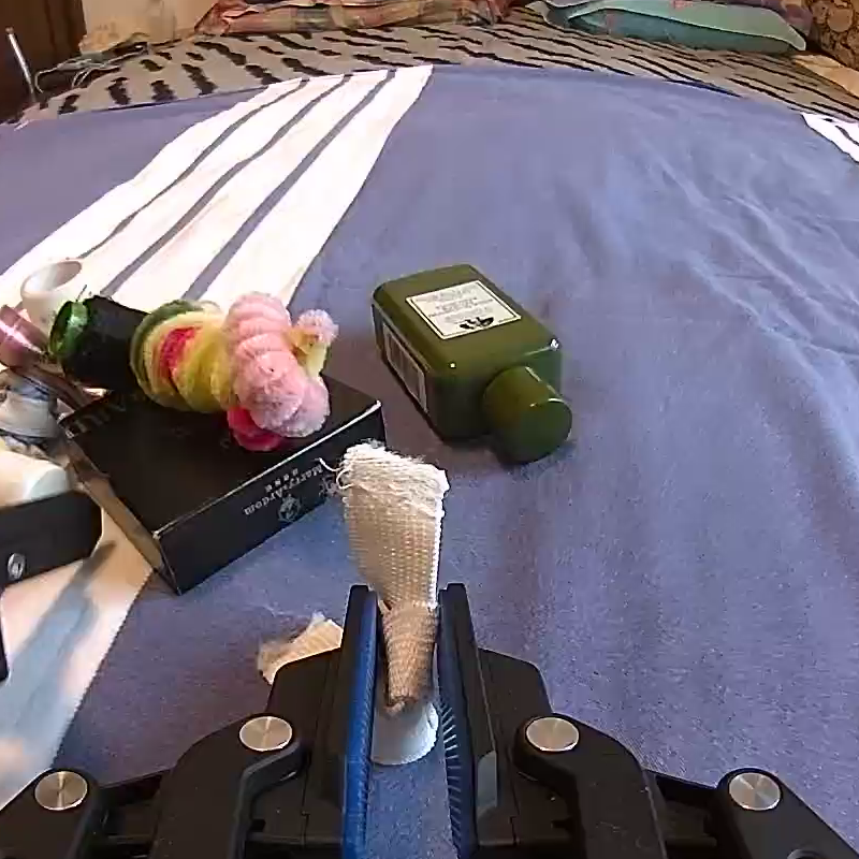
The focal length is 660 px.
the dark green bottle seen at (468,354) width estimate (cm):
4.3
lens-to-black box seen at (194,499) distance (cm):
15.0
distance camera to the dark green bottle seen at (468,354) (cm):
18.2
